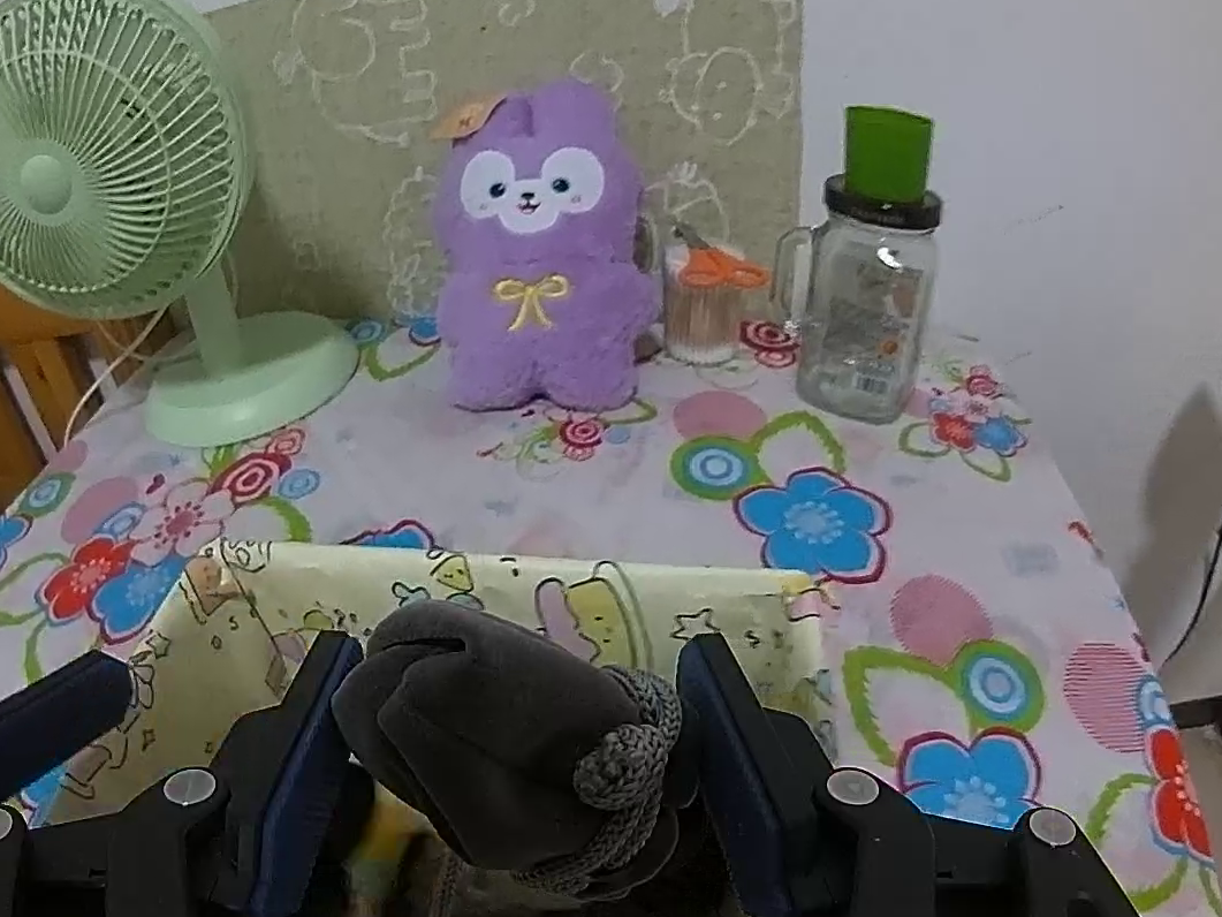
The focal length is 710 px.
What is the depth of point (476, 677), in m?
0.087
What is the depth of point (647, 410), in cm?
43.5
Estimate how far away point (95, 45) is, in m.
0.264
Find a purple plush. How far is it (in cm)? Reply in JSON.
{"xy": [547, 301], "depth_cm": 41.1}
